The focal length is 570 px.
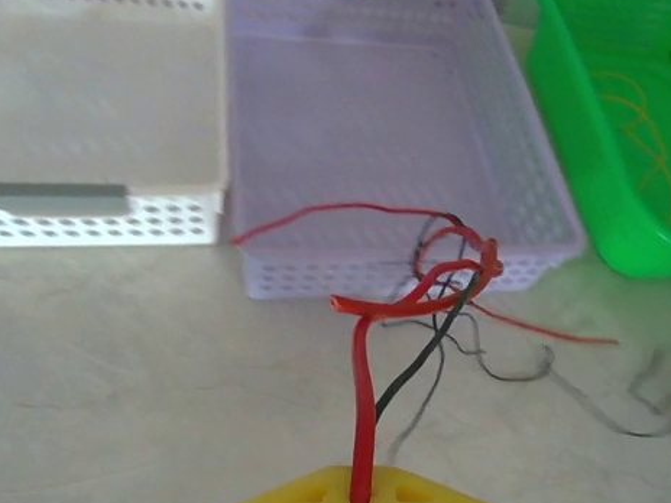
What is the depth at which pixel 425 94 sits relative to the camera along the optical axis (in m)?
0.592

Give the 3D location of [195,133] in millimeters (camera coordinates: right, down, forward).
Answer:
(-122, -103, 510)

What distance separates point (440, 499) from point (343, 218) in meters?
0.418

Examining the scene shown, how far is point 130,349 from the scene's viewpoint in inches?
15.76

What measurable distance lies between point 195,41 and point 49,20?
5.30 inches

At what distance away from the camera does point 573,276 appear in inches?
19.62

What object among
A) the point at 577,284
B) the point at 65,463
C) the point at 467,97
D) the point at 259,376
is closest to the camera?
the point at 65,463

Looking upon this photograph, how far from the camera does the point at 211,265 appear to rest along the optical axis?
446 millimetres

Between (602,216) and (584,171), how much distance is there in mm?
46

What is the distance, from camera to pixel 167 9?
0.574 m

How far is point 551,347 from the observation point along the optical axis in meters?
0.455

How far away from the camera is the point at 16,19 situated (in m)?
0.547

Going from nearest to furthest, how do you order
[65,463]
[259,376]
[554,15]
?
[65,463], [259,376], [554,15]

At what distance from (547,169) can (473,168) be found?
0.102 m

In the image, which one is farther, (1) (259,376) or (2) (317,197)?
(2) (317,197)

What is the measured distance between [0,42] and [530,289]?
20.34 inches

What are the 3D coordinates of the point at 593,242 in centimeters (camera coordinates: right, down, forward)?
(23.9, -0.9, 51.7)

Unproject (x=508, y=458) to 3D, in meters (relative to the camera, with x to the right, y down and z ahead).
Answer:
(0.125, 0.150, 0.399)

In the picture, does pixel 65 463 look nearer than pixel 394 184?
Yes

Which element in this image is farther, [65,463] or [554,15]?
[554,15]

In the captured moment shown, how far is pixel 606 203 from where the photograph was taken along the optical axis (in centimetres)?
46.9

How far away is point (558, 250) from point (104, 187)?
0.315 metres

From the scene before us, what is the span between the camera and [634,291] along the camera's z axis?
500 mm
